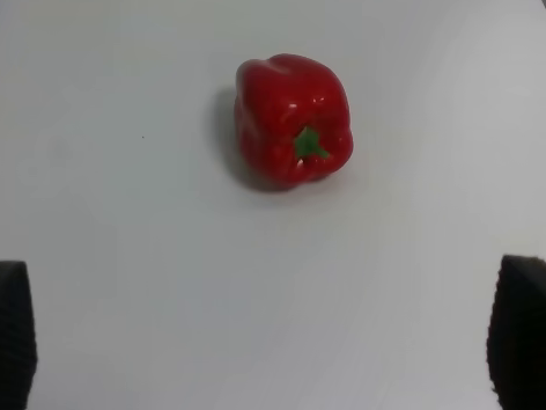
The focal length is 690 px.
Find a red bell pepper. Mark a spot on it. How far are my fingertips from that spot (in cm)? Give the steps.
Where the fingertips would meet: at (275, 315), depth ~ 12.0 cm
Red bell pepper: at (293, 132), depth ~ 43.5 cm
Ahead = object depth - fingertip depth = 43.5 - 12.0 = 31.5 cm
Right of the fingertips ~ 2.4 cm
Down from the fingertips ~ -3.3 cm
Total distance = sqrt(ahead**2 + right**2 + down**2) = sqrt(31.5**2 + 2.4**2 + (-3.3)**2) = 31.8 cm
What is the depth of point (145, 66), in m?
0.540
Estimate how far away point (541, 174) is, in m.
0.471
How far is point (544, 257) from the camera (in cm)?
43.0
